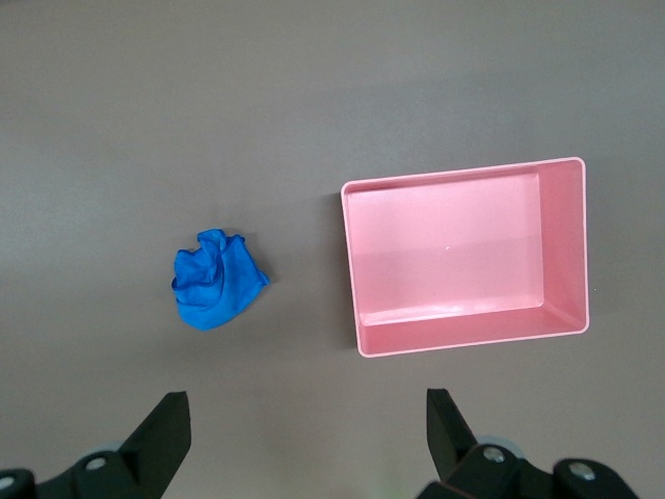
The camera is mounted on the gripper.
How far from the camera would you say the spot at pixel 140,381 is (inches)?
26.2 inches
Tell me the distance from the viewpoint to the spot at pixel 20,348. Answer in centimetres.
65.4 centimetres
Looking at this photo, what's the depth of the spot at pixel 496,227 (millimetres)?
626 millimetres
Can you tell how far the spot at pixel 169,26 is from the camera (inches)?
22.9 inches
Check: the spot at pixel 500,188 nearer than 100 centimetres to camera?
yes
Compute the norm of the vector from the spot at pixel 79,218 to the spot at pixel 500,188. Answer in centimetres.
65.6 centimetres
